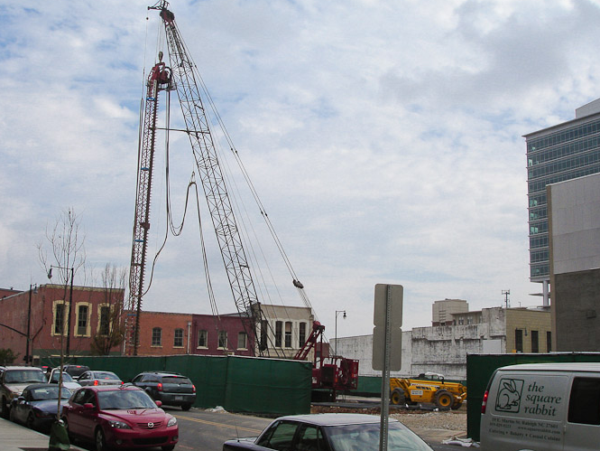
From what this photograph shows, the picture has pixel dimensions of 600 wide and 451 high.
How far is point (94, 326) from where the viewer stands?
66293 mm

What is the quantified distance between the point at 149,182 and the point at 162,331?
15769 millimetres

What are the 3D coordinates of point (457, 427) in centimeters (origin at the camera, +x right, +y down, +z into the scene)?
(514, 658, 2297)

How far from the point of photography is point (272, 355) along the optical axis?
2712 inches

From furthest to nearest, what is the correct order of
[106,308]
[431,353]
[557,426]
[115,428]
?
[431,353], [106,308], [115,428], [557,426]

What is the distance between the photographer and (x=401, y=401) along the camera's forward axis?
3644 cm

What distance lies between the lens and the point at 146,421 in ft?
50.7

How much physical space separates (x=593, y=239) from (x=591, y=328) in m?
5.51

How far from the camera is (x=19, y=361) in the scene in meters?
72.2

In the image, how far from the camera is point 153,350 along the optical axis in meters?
69.9

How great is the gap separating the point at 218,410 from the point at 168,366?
22.5 ft

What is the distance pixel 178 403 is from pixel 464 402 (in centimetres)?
2032

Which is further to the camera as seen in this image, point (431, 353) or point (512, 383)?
point (431, 353)

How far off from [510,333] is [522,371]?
6512cm

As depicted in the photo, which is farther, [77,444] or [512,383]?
[77,444]

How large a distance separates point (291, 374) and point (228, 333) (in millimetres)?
46432

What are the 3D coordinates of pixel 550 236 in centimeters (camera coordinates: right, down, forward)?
(1645, 72, 4651)

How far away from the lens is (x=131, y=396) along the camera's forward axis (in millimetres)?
16783

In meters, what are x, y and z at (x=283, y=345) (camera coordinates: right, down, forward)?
(-1.70, 12.55, 73.95)

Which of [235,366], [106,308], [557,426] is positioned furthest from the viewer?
[106,308]

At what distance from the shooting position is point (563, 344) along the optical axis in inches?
1697

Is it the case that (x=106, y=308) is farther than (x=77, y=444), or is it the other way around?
(x=106, y=308)

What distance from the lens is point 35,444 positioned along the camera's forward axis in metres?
16.4
